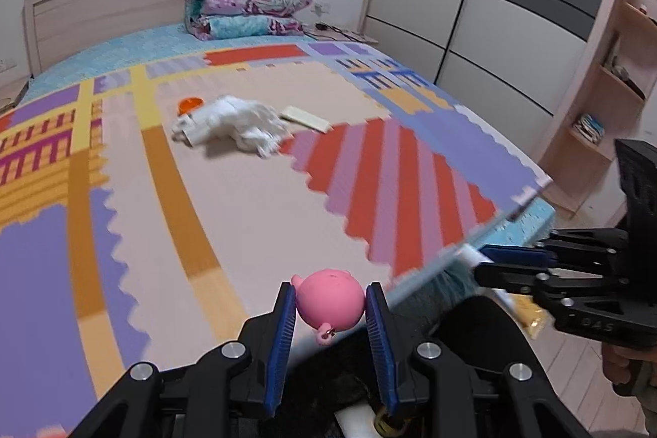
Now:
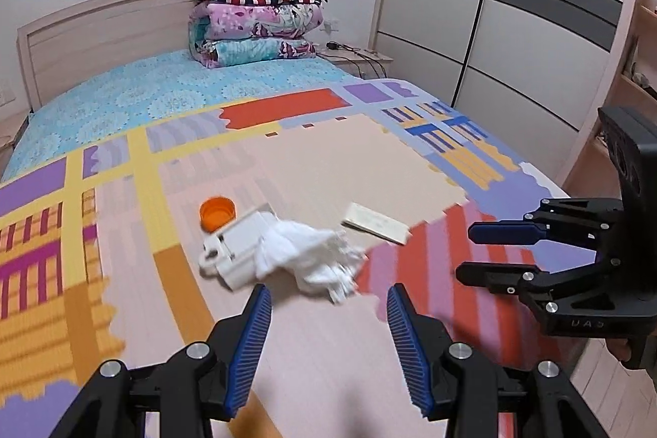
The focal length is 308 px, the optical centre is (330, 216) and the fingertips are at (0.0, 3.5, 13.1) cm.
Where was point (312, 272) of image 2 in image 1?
[246, 130]
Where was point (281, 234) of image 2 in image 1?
[227, 102]
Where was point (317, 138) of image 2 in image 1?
[276, 73]
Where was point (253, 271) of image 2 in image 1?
[208, 131]
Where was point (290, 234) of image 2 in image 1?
[233, 101]
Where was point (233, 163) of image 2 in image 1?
[208, 85]
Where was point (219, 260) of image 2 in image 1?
[186, 126]
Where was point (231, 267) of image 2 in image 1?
[193, 129]
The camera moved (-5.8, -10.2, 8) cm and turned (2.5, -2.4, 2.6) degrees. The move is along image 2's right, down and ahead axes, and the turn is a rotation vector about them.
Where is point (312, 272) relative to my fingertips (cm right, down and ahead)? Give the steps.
Same point in image 1: (246, 130)
Lens distortion: small
Corrected for the turn = (246, 130) rotated by (-2.5, 2.4, -2.6) degrees = (257, 149)
Disparity in y = 149 − 272 = -123 px
Pixels from centre = 149 − 216 = -67 px
Depth = (focal length × move down − pixels from centre × move ahead) ÷ disparity = (308 × (-10.2) − (-67) × 8) ÷ (-123) = (-3141.6 − (-536)) ÷ (-123) = -2605.6 ÷ (-123) = 21.2 cm
Right of the camera = (x − centre x) × depth ÷ focal length = (312 − 330) × 21.2 ÷ 308 = -1.2 cm
Down from the camera = (y − centre y) × depth ÷ focal length = (272 − 216) × 21.2 ÷ 308 = 3.9 cm
From the fingertips = (right, down, depth) − fingertips = (-1.2, 3.9, 21.2) − (0.0, 3.5, 13.1) = (-1.2, 0.4, 8.1) cm
Between the fingers? no
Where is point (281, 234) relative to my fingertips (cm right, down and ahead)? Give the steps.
Same point in image 1: (227, 102)
Lens distortion: too large to triangulate
Depth ≈ 19.0 cm
Right of the camera = (x − centre x) × depth ÷ focal length = (281 − 330) × 19.0 ÷ 308 = -3.0 cm
Down from the camera = (y − centre y) × depth ÷ focal length = (234 − 216) × 19.0 ÷ 308 = 1.1 cm
From the fingertips = (right, down, depth) − fingertips = (-3.0, 1.1, 19.0) − (0.0, 3.5, 13.1) = (-3.0, -2.4, 5.9) cm
Between the fingers? no
